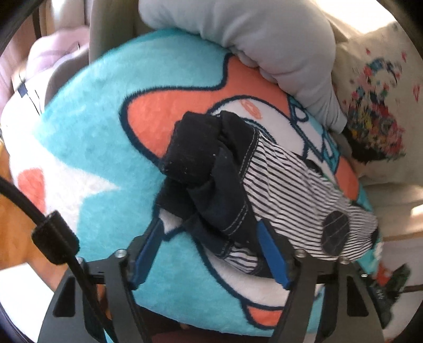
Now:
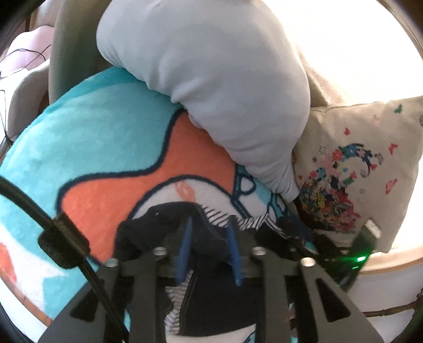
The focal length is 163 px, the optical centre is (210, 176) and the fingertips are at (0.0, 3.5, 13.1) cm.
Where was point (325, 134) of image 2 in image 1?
[353, 57]
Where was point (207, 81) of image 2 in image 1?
[253, 15]
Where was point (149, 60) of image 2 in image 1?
[203, 7]
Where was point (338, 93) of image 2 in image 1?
[351, 29]
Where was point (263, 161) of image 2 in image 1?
[310, 80]
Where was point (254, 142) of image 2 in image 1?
[299, 60]
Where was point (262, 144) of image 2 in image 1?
[305, 63]
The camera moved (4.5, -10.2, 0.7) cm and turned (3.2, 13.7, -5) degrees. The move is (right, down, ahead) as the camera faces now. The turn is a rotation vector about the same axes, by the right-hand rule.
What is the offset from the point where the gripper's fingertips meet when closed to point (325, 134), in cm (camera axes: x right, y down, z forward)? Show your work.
Same point in image 1: (353, 57)
Lens distortion: too large to triangulate
Estimated depth: about 17.8 cm
Right of the camera: about 15.8 cm
Down from the camera: about -5.9 cm
From the fingertips = (right, down, depth) - fingertips = (15.8, -5.9, 17.8) - (0.0, 3.5, 13.1) = (15.8, -9.4, 4.7) cm
If I closed now, would that point be between the fingertips? no
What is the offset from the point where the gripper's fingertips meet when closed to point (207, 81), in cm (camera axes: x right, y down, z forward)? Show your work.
Same point in image 1: (253, 15)
Lens distortion: too large to triangulate
Estimated depth: about 13.9 cm
Right of the camera: about -0.3 cm
Down from the camera: about -9.2 cm
From the fingertips = (right, down, depth) - fingertips = (-0.3, -9.2, 13.9) - (0.0, 3.5, 13.1) = (-0.3, -12.7, 0.8) cm
If I closed now, would that point be between the fingertips? no
